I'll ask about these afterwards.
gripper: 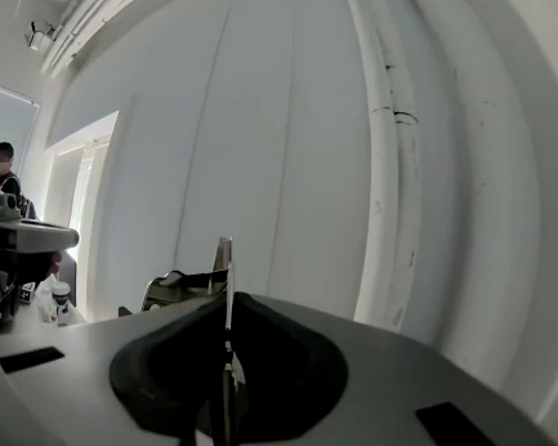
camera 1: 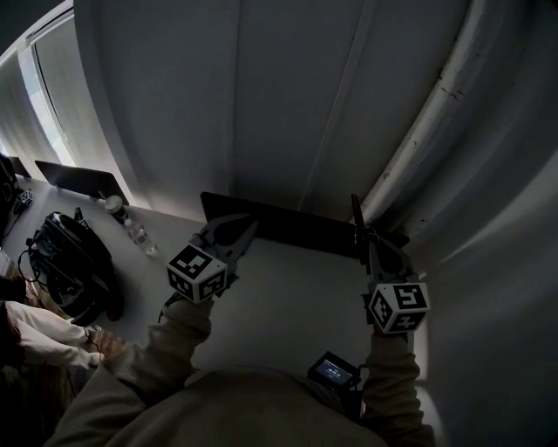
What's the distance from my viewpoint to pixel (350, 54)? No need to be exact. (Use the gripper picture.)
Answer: 43 cm.
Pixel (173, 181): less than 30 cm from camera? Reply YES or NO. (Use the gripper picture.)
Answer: NO.
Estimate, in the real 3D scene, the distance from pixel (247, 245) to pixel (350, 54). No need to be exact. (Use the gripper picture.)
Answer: 60 cm.
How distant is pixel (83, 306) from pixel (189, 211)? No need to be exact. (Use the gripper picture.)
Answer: 88 cm.
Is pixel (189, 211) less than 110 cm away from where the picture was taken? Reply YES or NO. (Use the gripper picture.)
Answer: YES.
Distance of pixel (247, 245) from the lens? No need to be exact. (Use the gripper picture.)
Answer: 49 cm.
